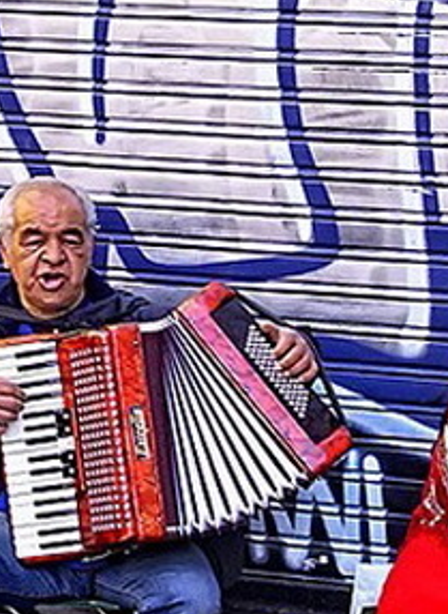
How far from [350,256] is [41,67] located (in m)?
0.98

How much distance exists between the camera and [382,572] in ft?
18.4

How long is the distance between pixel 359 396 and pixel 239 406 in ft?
2.24

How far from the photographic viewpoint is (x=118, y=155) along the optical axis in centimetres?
591

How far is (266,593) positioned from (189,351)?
99 cm

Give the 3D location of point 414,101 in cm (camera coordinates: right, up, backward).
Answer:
(48, 51, -564)

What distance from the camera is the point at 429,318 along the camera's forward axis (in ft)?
18.6

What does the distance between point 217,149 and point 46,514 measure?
120 centimetres

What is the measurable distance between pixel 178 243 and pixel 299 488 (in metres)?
0.95

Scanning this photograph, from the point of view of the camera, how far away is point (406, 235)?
5.67 m

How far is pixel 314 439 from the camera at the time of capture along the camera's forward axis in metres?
5.15

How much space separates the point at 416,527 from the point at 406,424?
515 mm

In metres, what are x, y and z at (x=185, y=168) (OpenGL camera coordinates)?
(-0.10, 0.36, -5.85)

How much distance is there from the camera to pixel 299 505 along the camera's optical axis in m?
5.83

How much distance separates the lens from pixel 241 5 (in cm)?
576

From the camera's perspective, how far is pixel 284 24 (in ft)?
18.8

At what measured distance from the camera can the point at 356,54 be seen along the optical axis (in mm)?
5679

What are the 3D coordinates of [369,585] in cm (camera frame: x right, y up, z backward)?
(36, -69, -561)
